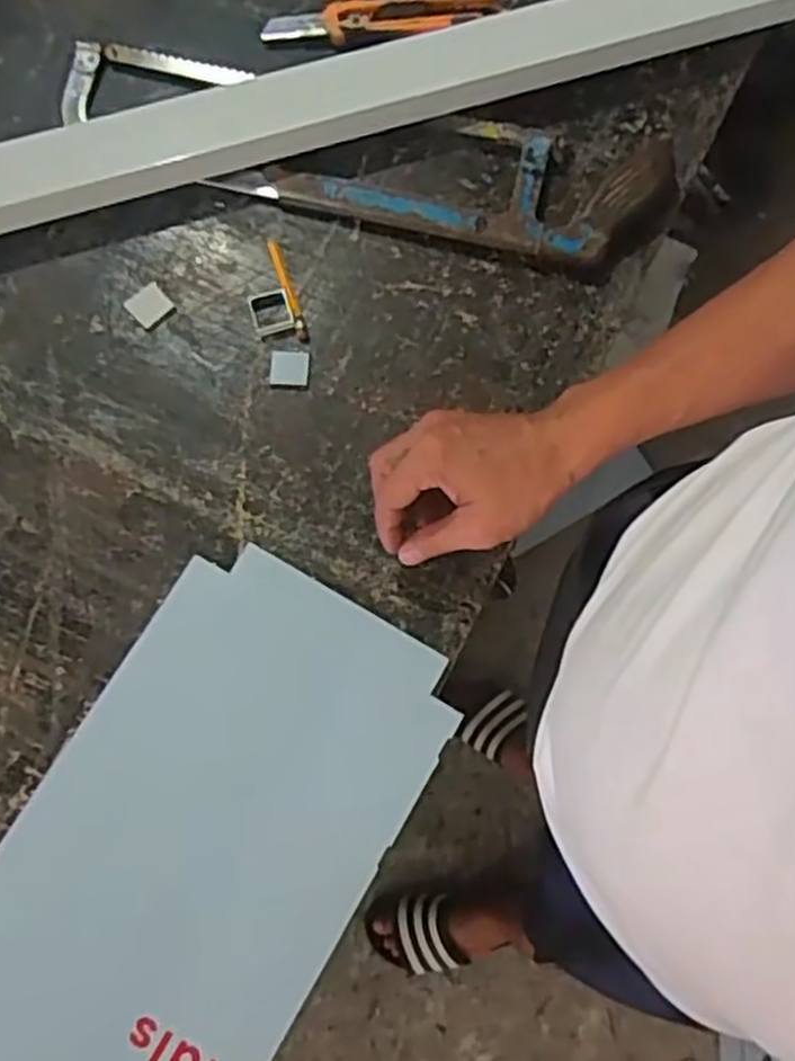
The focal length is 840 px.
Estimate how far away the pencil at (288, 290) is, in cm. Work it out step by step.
Edges: (271, 239), (306, 342)
Physical size across the line of sight: about 7.7 cm
Apparent size = sqrt((306 - 271)^2 + (342 - 239)^2) = 109 px
Distance from the camera = focal length * physical size / apparent size = 840 * 7.7 / 109 = 59.3 cm
